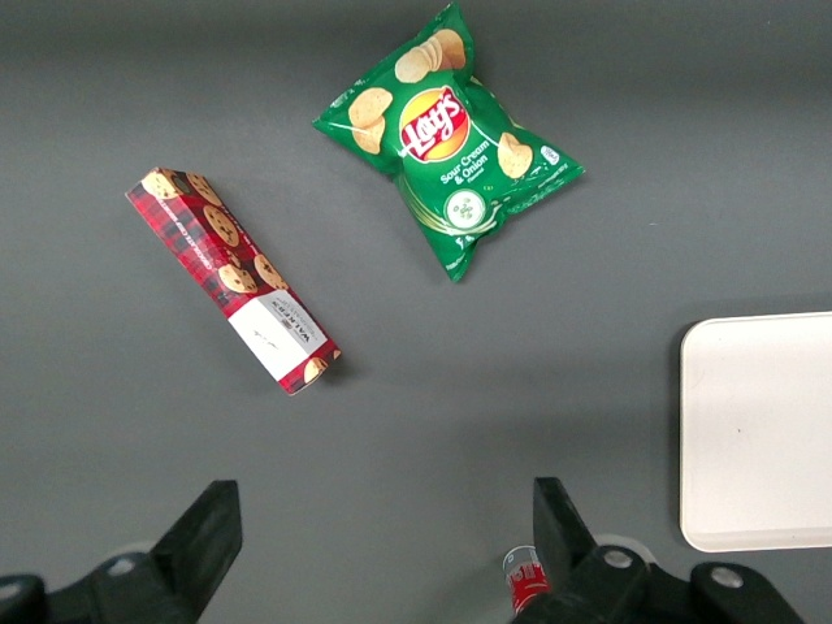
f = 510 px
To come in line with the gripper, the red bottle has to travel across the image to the left.
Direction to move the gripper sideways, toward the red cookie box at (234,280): left.
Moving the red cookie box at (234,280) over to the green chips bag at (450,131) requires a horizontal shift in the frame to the right.
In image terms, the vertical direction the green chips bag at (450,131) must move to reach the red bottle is down.
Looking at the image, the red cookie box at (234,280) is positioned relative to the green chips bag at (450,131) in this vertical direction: down.
